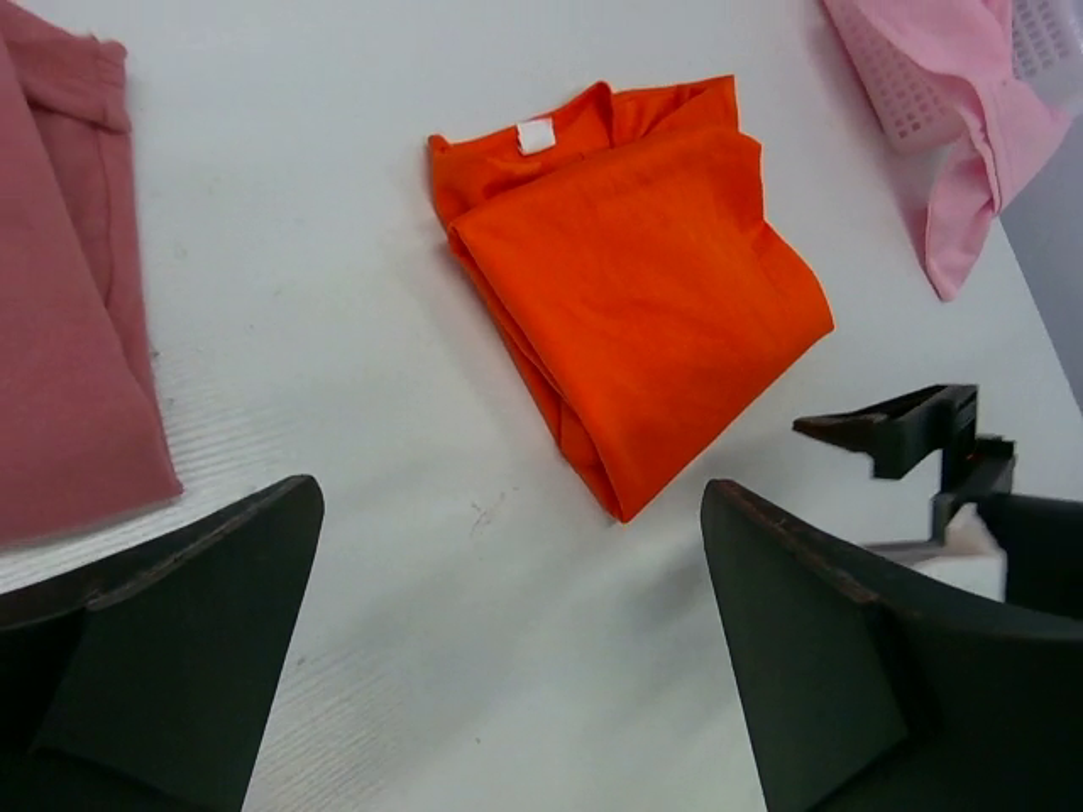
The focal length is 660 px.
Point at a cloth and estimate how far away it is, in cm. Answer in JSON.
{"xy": [648, 303], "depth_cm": 37.4}
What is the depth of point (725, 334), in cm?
39.4
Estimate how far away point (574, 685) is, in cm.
34.3
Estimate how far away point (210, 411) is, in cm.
28.5
